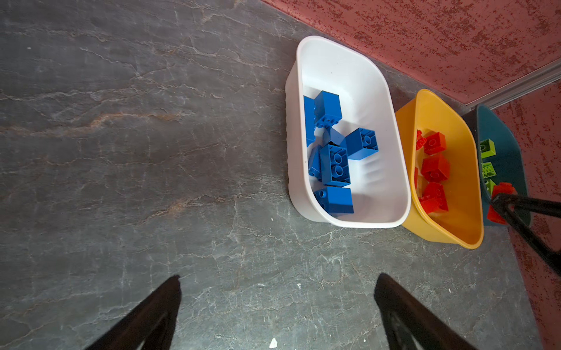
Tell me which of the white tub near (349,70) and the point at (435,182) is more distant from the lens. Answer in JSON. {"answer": "point at (435,182)"}
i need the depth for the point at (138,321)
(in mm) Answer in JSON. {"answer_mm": 67}
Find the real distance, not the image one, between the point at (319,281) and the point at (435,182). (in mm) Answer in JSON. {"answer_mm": 311}
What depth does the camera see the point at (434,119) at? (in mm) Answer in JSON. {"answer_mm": 401}
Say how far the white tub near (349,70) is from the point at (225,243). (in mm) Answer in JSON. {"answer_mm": 308}
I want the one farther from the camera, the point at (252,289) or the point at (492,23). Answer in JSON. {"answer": "point at (492,23)"}
